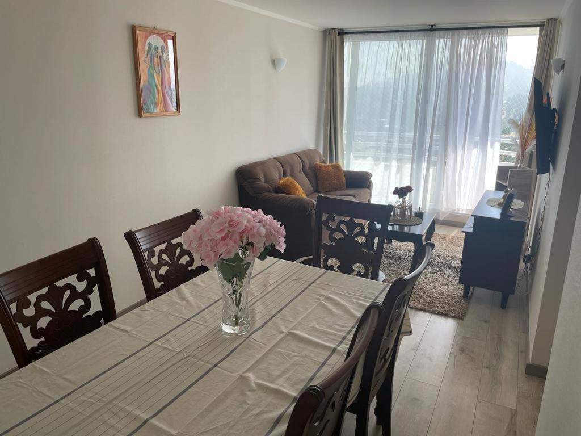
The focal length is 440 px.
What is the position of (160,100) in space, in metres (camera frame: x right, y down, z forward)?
(-0.99, -0.89, 3.35)

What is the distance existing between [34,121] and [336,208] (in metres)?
1.76

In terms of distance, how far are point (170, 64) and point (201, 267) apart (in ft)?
6.42

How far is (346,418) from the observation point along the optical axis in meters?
2.23

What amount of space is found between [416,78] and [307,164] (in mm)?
1808

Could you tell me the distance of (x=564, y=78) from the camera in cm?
334

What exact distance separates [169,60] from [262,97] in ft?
5.02

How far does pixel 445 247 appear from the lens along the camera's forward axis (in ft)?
16.1

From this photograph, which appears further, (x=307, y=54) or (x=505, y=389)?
(x=307, y=54)

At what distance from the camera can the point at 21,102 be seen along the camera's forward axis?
2.41 m

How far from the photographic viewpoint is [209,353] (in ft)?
4.69

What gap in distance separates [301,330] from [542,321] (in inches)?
67.1

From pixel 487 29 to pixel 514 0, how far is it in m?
1.42

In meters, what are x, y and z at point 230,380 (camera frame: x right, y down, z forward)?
(-0.18, 0.48, 1.30)

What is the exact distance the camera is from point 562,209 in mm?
2396

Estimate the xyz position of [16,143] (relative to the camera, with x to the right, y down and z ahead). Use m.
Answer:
(-1.50, -0.41, 2.41)

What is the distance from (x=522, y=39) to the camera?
5359mm

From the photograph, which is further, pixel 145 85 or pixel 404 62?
pixel 404 62

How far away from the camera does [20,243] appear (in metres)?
2.49

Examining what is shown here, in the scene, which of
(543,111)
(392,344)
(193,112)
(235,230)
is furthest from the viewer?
(193,112)

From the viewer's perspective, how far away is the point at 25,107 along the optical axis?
2.44m

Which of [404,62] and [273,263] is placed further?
[404,62]

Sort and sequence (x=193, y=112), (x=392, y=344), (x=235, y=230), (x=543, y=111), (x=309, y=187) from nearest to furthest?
(x=235, y=230) → (x=392, y=344) → (x=543, y=111) → (x=193, y=112) → (x=309, y=187)
